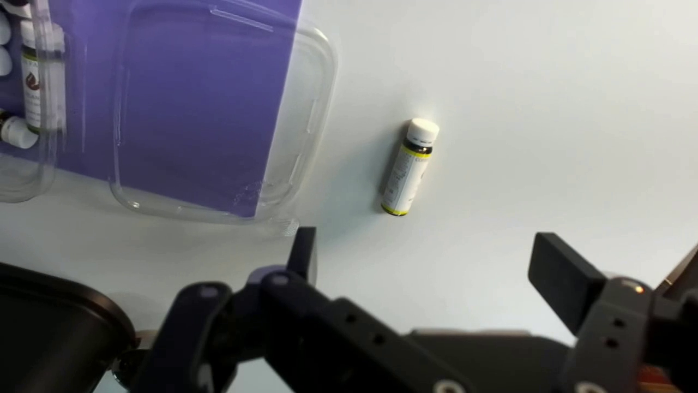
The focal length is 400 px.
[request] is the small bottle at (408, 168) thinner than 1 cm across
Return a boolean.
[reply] False
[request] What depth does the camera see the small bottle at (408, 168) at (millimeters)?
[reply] Approximately 313 mm
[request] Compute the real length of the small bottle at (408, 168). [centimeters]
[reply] Approximately 8.3 cm
